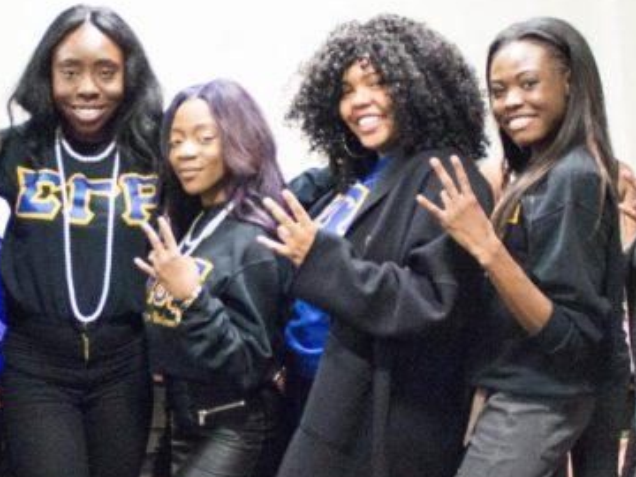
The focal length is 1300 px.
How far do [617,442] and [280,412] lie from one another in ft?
2.18

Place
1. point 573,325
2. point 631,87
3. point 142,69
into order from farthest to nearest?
point 631,87, point 142,69, point 573,325

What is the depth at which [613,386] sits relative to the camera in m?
2.45

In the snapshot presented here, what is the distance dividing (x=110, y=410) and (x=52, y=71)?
2.23ft

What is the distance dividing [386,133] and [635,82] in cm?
372

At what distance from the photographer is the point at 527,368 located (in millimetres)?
2273

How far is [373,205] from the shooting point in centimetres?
239

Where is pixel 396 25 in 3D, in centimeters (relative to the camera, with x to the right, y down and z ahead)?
(14, -39, 245)

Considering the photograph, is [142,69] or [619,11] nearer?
[142,69]

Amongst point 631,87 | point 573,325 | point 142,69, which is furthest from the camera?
point 631,87

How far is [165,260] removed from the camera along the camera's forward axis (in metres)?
2.34

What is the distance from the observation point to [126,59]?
8.50 ft

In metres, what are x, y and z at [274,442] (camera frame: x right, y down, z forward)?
(-0.08, 0.39, 2.51)

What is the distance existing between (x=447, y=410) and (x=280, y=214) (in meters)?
0.47

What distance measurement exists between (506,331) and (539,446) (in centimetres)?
20

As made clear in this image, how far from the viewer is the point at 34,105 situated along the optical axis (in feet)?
8.47

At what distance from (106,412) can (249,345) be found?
34 centimetres

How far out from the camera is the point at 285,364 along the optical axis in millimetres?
2541

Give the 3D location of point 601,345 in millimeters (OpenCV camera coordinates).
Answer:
(488, 188, 2327)

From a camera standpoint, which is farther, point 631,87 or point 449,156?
point 631,87

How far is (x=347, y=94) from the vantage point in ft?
8.11

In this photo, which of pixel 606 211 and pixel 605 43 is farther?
pixel 605 43

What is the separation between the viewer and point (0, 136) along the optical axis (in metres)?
2.63
